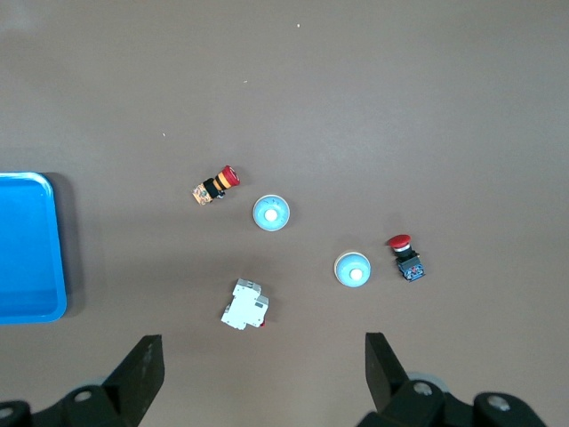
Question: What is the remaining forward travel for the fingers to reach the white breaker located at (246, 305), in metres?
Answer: 0.418

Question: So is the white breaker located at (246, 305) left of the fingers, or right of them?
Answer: left

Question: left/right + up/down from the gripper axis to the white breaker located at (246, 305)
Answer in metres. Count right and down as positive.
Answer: -0.054, 0.146

